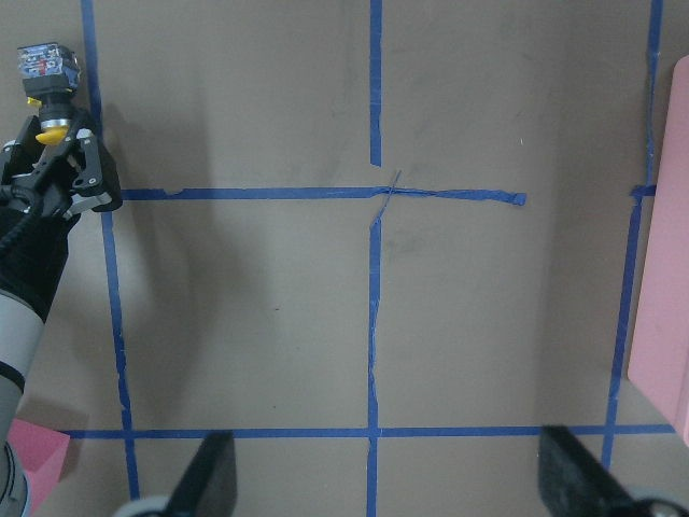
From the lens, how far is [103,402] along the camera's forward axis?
0.487 meters

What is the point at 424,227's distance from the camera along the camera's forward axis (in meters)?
0.454

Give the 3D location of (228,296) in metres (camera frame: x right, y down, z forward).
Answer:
(-0.109, 0.034, 0.466)

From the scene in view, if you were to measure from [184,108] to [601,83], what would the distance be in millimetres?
360

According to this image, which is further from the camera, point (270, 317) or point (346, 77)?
point (270, 317)

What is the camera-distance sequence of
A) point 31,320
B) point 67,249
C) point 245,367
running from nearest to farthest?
point 31,320 → point 67,249 → point 245,367

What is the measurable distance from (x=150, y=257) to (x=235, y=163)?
118 mm

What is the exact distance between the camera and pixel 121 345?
18.71 inches

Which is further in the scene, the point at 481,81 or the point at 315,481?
the point at 315,481

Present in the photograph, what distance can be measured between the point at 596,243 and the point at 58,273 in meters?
0.443

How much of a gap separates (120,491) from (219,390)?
154 mm

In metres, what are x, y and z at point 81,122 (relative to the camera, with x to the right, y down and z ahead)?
(-0.216, -0.113, 0.407)

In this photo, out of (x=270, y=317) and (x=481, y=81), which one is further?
(x=270, y=317)

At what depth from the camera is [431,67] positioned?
426mm

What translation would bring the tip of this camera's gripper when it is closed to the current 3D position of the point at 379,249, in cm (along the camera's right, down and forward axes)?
(1.9, -6.8, 29.7)

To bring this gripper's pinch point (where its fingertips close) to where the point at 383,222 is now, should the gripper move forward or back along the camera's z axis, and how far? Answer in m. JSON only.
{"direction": "forward", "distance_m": 0.292}

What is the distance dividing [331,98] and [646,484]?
49.3cm

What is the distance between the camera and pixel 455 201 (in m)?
0.449

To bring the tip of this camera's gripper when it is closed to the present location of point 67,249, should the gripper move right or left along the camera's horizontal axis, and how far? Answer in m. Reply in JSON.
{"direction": "left", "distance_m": 0.212}

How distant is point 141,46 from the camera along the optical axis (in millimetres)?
423

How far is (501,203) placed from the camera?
1.476ft

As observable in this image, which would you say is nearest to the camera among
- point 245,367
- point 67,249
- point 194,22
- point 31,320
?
point 31,320

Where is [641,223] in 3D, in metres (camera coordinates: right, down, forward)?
(0.269, -0.034, 0.454)

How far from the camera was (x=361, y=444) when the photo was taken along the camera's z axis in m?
0.497

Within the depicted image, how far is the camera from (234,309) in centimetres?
46.8

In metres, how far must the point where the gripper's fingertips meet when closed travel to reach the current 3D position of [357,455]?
0.365

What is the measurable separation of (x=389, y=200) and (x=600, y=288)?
21.4 centimetres
